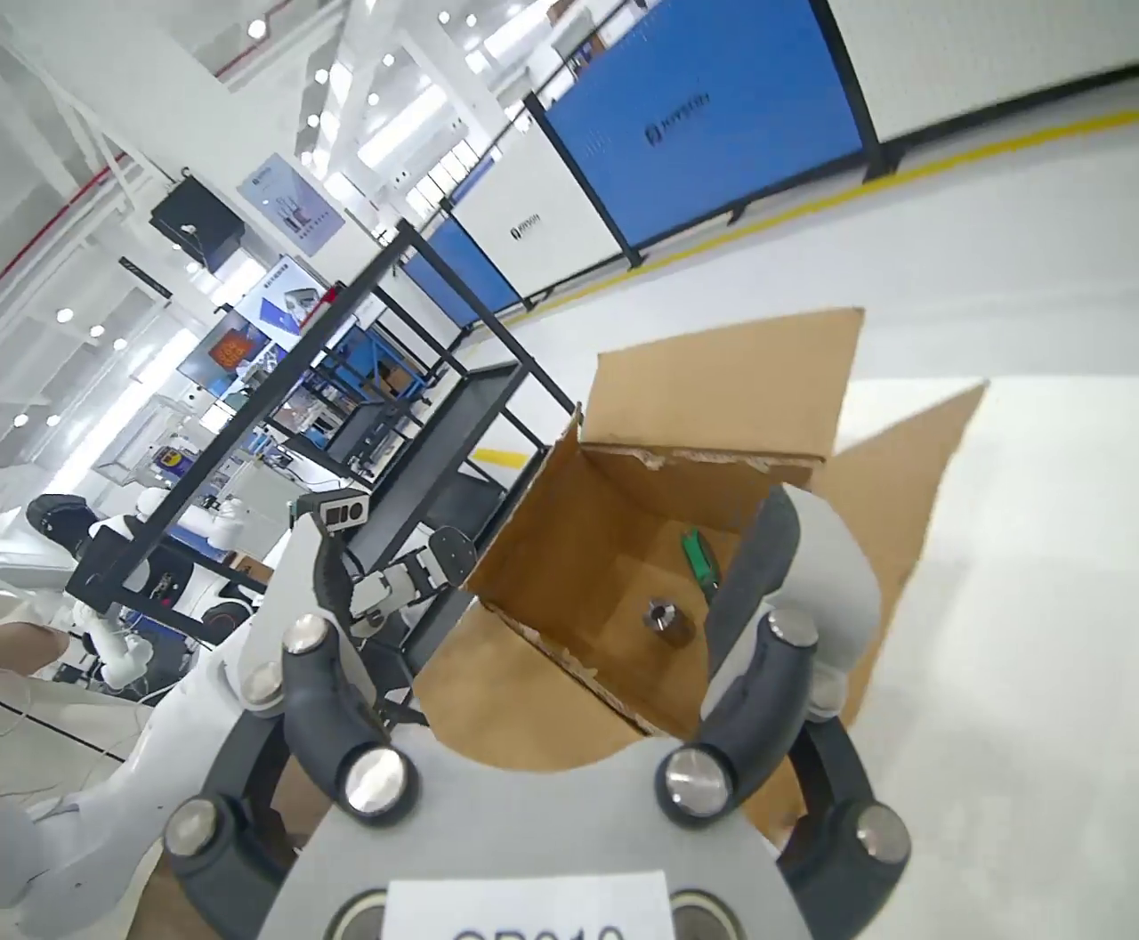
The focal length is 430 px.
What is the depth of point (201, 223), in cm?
296.1
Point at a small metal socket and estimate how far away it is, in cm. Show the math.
Location: (662, 618)
Opposite edges: (649, 605), (690, 641)
Span in pixels = √((690 − 649)² + (641 − 605)²) = 55 px
True span ≈ 5.7 cm
Depth = focal length × true span / span in pixels = 430 × 5.7 / 55 = 44.6 cm
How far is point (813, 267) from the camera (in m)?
1.71
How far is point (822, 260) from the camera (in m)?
1.70
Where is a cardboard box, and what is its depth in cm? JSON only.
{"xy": [552, 674], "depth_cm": 36.1}
